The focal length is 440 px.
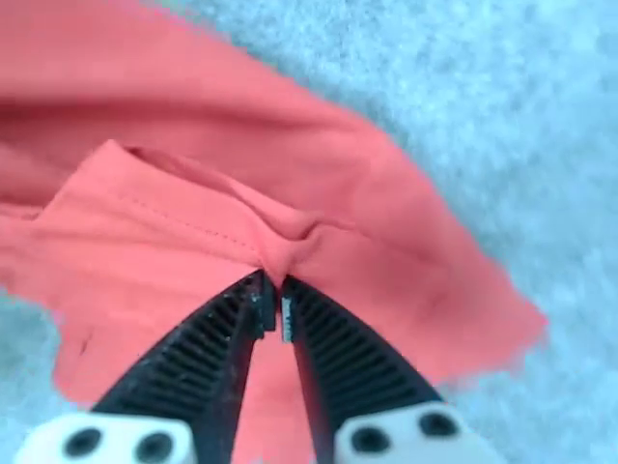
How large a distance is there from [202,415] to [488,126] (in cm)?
11.9

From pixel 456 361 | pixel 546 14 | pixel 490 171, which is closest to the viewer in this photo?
pixel 546 14

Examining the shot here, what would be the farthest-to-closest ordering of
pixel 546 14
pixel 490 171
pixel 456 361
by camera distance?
1. pixel 456 361
2. pixel 490 171
3. pixel 546 14

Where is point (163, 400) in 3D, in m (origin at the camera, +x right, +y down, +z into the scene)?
(-0.026, 0.032, 0.081)

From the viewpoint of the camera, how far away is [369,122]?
5.51 inches

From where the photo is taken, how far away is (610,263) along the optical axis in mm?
162

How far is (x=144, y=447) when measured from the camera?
0.072 metres

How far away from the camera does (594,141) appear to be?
0.142 m

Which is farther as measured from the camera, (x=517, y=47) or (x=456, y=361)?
(x=456, y=361)

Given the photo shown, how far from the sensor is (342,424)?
8.2cm

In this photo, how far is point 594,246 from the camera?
0.159 metres

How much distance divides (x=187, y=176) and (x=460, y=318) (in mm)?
113

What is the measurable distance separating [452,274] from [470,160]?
0.134ft

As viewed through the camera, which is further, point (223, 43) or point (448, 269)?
point (448, 269)

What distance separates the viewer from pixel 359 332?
109 mm

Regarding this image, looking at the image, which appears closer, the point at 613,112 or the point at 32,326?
the point at 613,112

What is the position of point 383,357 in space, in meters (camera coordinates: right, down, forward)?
(0.018, 0.029, 0.099)

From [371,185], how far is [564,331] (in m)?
0.106

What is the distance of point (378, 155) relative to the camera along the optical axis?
13.9 cm

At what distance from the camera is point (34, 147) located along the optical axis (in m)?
0.147

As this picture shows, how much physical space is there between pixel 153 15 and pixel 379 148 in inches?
3.04

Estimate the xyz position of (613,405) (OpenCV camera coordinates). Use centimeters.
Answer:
(13.9, 8.0, 19.5)
